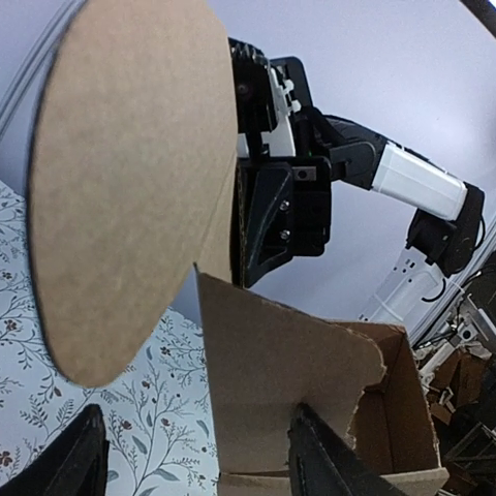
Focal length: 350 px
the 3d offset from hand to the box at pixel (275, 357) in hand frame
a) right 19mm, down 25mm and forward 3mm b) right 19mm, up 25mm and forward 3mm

b)

